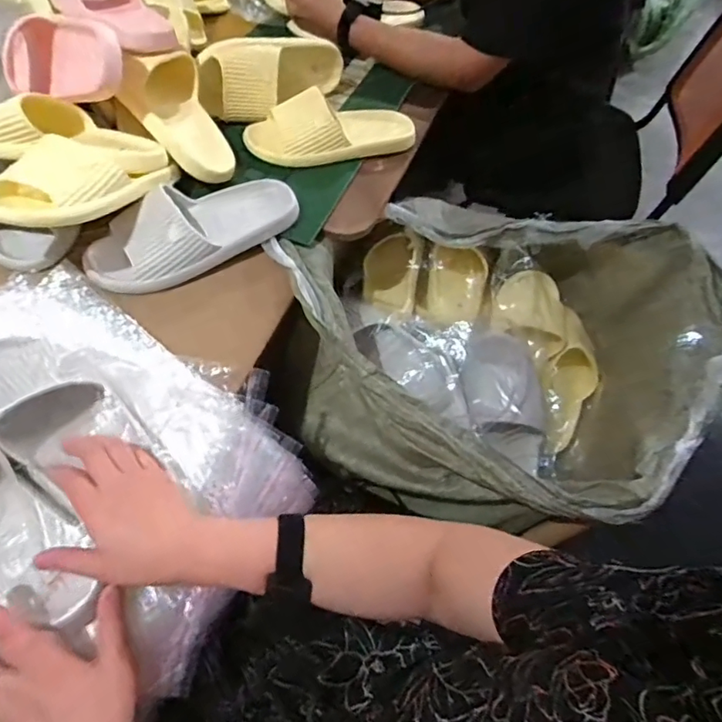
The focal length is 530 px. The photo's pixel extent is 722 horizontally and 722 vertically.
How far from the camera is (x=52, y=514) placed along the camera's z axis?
0.460m

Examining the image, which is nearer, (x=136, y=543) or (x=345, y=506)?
(x=136, y=543)

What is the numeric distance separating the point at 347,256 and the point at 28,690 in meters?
0.676

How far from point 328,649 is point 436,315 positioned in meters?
0.532

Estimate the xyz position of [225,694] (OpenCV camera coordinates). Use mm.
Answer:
(-131, 322, 510)

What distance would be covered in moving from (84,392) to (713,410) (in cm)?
68.3

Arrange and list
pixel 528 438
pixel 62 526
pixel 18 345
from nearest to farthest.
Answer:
pixel 62 526
pixel 18 345
pixel 528 438

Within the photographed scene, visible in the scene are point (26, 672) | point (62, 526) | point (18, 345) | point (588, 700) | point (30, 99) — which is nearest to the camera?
point (588, 700)

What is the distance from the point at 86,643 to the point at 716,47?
6.230 ft

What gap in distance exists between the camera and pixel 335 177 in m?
0.793

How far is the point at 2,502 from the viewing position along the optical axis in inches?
17.94

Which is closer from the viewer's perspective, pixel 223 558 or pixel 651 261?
pixel 223 558

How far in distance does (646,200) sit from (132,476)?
1.811 metres

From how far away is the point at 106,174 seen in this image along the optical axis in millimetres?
594

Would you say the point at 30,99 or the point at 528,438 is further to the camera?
the point at 528,438

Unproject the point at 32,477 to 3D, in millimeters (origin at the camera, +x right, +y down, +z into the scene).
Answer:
(-297, 105, 476)

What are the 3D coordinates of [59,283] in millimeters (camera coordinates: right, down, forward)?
(-344, -89, 603)

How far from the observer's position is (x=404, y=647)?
18.61 inches

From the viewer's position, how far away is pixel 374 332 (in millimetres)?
793

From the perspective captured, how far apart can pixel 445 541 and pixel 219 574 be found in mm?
189

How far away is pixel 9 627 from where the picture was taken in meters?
0.390

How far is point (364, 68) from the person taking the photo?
1006mm

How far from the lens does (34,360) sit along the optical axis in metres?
0.499
